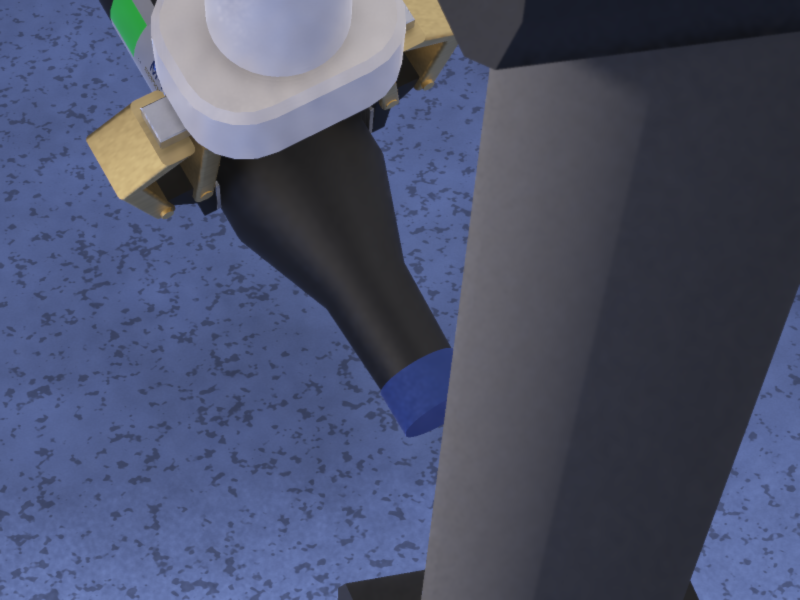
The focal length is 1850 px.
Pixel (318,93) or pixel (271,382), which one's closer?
pixel (318,93)

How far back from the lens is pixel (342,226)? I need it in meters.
0.636

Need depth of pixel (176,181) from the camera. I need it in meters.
0.633

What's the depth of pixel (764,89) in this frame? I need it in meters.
0.208

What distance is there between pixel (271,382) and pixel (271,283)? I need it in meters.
0.060

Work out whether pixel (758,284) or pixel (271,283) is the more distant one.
pixel (271,283)

